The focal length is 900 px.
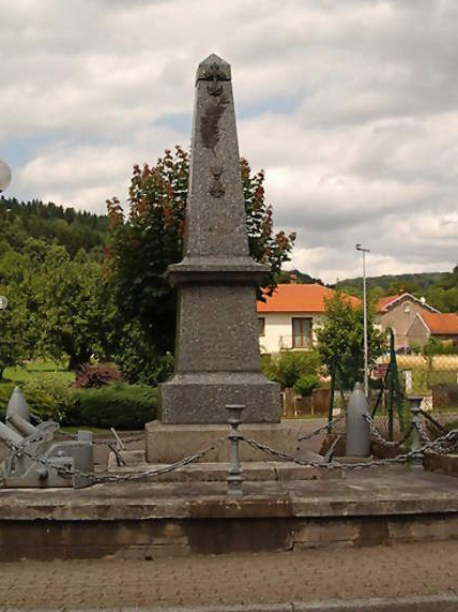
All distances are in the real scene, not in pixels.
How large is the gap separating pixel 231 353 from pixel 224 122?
104 inches

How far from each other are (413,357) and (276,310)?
32.8 metres

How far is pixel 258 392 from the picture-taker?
31.6ft

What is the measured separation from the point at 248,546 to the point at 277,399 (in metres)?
2.34

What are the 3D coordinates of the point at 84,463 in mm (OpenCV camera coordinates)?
(-1442, 1563, 9086)

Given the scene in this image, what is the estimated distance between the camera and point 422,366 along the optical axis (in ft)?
107

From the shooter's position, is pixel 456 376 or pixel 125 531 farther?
pixel 456 376

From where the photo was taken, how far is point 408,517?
25.2 ft

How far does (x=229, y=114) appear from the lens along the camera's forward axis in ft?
33.8

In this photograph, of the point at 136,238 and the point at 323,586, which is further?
the point at 136,238

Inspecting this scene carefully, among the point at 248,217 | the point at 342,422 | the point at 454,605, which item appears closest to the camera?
the point at 454,605

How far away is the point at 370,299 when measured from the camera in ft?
203

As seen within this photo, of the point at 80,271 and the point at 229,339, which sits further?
the point at 80,271

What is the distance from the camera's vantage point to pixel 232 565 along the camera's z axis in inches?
282

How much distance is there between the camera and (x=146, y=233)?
19.9m

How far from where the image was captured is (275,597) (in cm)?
631

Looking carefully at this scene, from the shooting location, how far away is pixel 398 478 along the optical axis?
9322 millimetres

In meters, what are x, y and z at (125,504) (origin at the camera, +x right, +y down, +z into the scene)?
(-0.84, 1.60, 7.41)

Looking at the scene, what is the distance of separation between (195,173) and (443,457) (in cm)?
418

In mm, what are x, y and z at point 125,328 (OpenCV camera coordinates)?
(-4245, 918, 37305)

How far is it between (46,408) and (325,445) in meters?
13.0

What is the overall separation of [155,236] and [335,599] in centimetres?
1437

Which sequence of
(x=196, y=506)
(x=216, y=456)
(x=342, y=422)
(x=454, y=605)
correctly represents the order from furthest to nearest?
(x=342, y=422), (x=216, y=456), (x=196, y=506), (x=454, y=605)
